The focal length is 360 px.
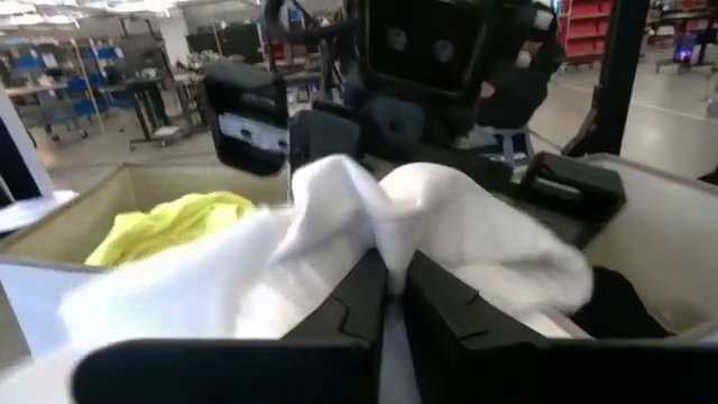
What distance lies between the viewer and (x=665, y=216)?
0.469 meters

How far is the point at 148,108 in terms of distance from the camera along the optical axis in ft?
16.982

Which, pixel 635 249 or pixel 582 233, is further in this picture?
pixel 635 249

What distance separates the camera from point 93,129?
5.177m

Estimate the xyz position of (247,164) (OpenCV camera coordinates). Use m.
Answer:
(-0.061, -0.022, 0.192)

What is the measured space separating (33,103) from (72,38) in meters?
1.022

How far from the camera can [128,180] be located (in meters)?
0.596

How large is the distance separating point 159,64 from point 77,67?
105.7 centimetres

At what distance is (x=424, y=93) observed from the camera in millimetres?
158

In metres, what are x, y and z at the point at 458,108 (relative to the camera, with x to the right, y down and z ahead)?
(0.043, -0.043, 0.161)

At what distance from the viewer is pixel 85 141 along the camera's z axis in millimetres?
5211

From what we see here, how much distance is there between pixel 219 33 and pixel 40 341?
5696 mm

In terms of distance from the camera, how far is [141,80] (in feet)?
16.828

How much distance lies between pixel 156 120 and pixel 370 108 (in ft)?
19.466

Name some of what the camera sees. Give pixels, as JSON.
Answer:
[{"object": "white garment", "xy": [381, 242]}]

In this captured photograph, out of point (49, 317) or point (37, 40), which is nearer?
point (49, 317)

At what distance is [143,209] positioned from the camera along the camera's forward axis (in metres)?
0.610

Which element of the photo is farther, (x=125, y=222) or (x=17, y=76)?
(x=17, y=76)
